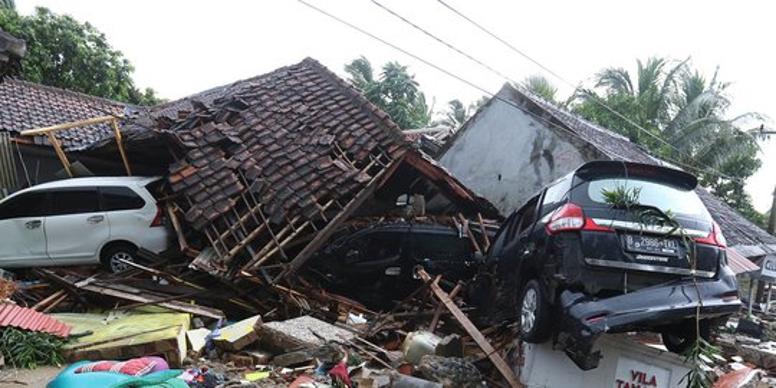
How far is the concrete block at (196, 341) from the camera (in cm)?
651.2
